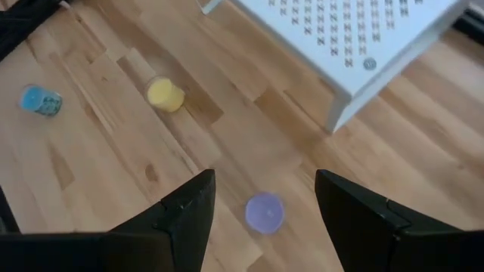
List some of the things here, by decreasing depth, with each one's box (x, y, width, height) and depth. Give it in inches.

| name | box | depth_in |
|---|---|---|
| yellow cylindrical container | [146, 77, 39, 36] | 14.8 |
| purple round cap | [245, 193, 39, 41] | 12.2 |

